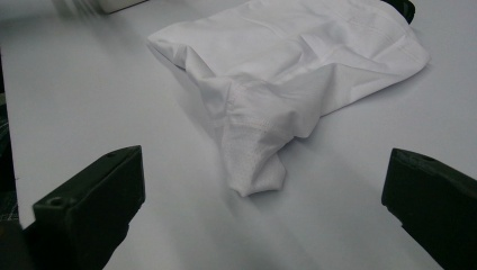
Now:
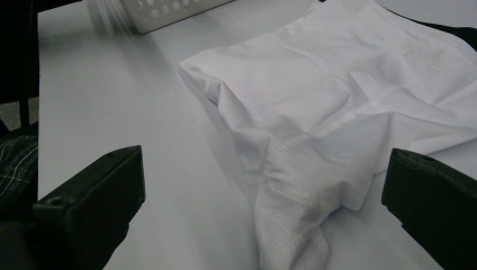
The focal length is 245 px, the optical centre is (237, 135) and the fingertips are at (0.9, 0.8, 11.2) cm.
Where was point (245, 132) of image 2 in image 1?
[210, 80]
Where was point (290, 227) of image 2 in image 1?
[250, 149]
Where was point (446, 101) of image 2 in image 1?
[379, 56]
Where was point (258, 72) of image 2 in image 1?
[221, 40]
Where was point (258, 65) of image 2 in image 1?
[221, 35]
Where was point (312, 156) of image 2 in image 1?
[267, 94]
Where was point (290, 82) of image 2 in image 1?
[251, 47]
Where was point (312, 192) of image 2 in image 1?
[267, 119]
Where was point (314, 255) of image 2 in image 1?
[273, 171]
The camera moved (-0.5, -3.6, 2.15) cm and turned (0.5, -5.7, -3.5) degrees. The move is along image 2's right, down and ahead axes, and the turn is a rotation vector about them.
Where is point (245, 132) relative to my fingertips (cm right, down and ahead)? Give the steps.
In image 1: (210, 80)
Lens distortion: small
With the camera's turn undone = (210, 80) rotated by (-0.5, 5.7, 3.5) degrees = (238, 82)
Shift in y = 82 − 132 = -50 px
Pixels from centre = 82 − 135 = -53 px
Depth = (focal length × move down − pixels from centre × move ahead) / shift = (245 × (-3.6) − (-53) × 2.15) / (-50) = (-882 − (-113.95)) / (-50) = -768.05 / (-50) = 15.4 cm
Right of the camera = (x − centre x) × depth / focal length = (245 − 237) × 15.4 / 245 = 0.5 cm
Down from the camera = (y − centre y) × depth / focal length = (132 − 135) × 15.4 / 245 = -0.2 cm
From the fingertips = (right, down, depth) − fingertips = (0.5, -0.2, 15.4) − (0.9, 0.8, 11.2) = (-0.4, -1.0, 4.2) cm
Would closing now pinch that exact spot? no
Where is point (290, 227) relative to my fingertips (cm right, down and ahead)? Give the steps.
In image 1: (250, 149)
Lens distortion: small
With the camera's turn undone = (250, 149) rotated by (-0.5, 5.7, 3.5) degrees = (274, 153)
Shift in y = 153 − 227 = -74 px
Pixels from centre = 153 − 135 = 18 px
Depth = (focal length × move down − pixels from centre × move ahead) / shift = (245 × (-3.6) − 18 × 2.15) / (-74) = (-882 − 38.7) / (-74) = -920.7 / (-74) = 12.4 cm
Right of the camera = (x − centre x) × depth / focal length = (290 − 237) × 12.4 / 245 = 2.7 cm
Down from the camera = (y − centre y) × depth / focal length = (227 − 135) × 12.4 / 245 = 4.7 cm
From the fingertips = (right, down, depth) − fingertips = (2.7, 4.7, 12.4) − (0.9, 0.8, 11.2) = (1.8, 3.9, 1.2) cm
Would closing now pinch that exact spot? no
